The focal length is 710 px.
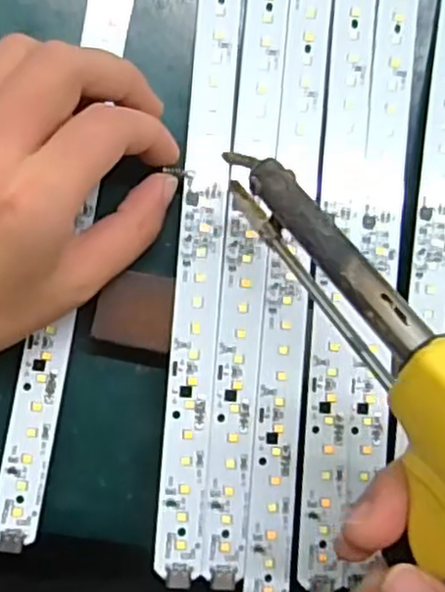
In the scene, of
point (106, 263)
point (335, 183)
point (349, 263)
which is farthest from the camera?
point (335, 183)

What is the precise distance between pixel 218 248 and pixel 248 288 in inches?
0.78

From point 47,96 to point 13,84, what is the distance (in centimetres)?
1.2

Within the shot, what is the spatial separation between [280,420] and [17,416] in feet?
0.335

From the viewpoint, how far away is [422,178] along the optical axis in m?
0.296

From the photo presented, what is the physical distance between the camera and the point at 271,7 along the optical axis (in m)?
0.294

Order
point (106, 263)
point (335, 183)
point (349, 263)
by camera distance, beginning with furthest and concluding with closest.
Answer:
point (335, 183)
point (106, 263)
point (349, 263)

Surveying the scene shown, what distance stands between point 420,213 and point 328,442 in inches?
4.00

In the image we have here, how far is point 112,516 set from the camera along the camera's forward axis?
0.291m

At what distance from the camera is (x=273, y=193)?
0.760ft

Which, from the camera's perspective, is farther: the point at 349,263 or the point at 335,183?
the point at 335,183

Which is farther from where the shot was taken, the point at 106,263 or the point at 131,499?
the point at 131,499

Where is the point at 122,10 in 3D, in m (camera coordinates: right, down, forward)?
(-0.041, -0.116, 0.292)

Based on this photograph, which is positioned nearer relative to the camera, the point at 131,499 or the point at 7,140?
the point at 7,140

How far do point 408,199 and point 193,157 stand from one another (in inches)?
3.55

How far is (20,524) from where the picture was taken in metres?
0.276

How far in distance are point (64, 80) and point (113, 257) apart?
0.064 m

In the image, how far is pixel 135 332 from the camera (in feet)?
0.917

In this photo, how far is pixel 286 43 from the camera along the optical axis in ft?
0.962

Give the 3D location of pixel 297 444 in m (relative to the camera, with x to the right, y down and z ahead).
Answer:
(0.029, 0.058, 0.277)

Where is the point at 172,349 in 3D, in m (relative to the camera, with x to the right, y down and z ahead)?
(-0.019, 0.021, 0.276)

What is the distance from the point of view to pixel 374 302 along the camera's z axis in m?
0.205

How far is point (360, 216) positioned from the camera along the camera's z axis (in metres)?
0.290
